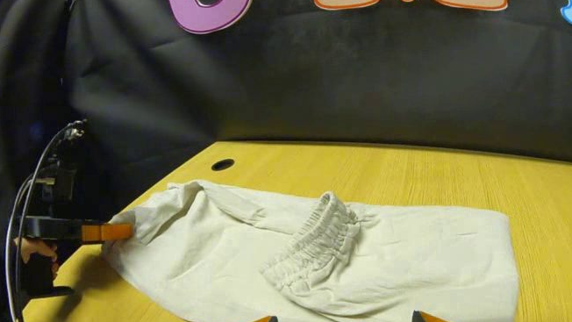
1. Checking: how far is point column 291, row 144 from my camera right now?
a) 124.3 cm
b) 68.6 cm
b)
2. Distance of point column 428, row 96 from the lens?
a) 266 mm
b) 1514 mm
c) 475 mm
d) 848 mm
c)
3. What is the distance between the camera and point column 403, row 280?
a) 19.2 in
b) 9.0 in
b)
